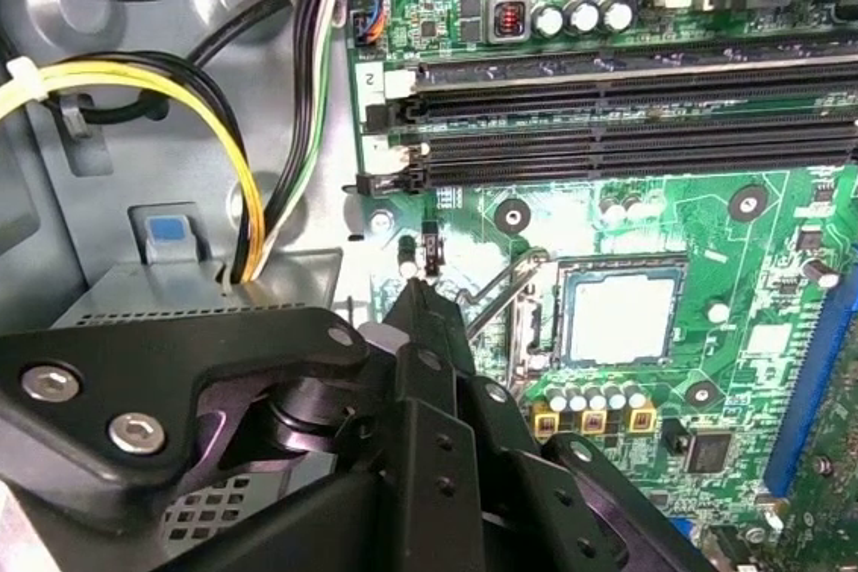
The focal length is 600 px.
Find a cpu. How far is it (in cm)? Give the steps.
Location: (622, 314)
Edges: (563, 318), (673, 313)
Span in pixels = sqrt((673 - 563)**2 + (318 - 313)**2) = 110 px
Physical span ~ 3.8 cm
Depth = focal length * physical span / span in pixels = 600 * 3.8 / 110 = 20.7 cm
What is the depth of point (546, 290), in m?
0.21
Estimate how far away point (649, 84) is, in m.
0.17
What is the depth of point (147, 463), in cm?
7.1
